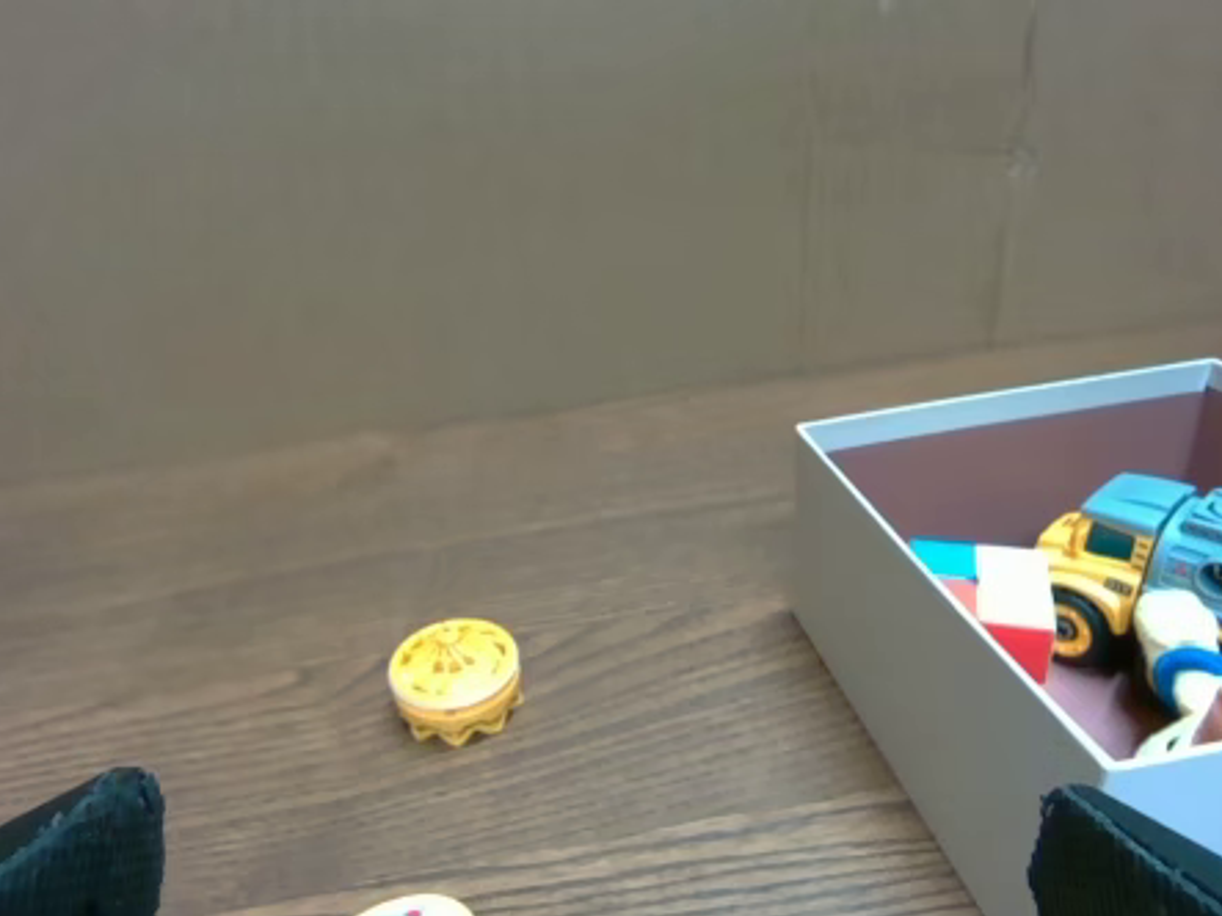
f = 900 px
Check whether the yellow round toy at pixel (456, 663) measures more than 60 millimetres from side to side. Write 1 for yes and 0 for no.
0
